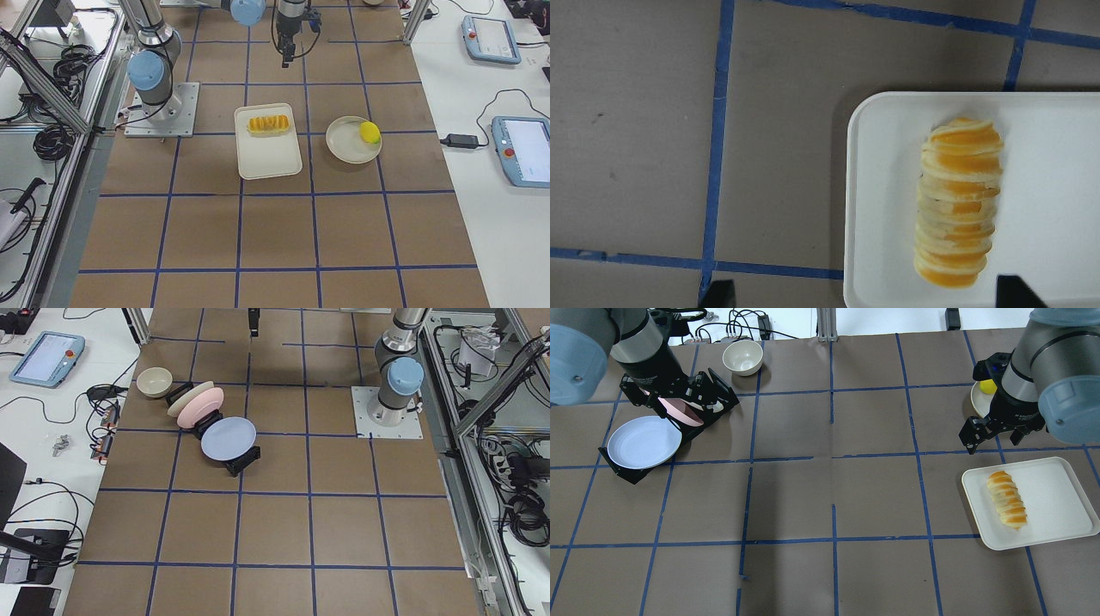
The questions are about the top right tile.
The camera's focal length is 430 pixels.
[INFO] the bread near <959, 201> horizontal side vs hand: right
[INFO] estimated depth of the bread near <959, 201> (mm): 336
